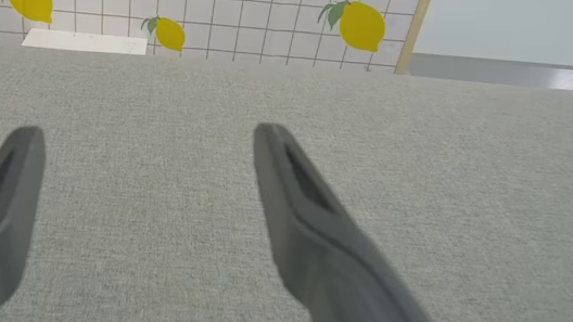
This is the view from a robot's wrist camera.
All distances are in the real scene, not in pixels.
**Between the spot at pixel (540,150) and the spot at pixel (473,309), what's the distance? Roughly is fine.**
Estimated: 17 cm.

**What is the true 3D distance from the spot at pixel (106,263) to the spot at pixel (424,210)? Roughly is fine.**
They're about 18 cm apart.

**Which would the camera see as farther away: the spot at pixel (473,309) or the spot at pixel (466,168)?**
The spot at pixel (466,168).

**The spot at pixel (540,150) vs the spot at pixel (424,210), which is nearer the lens?**
The nearer one is the spot at pixel (424,210).

**Please report the distance between the lens and the spot at pixel (307,121). Roughly is fine.**
Its depth is about 38 cm.

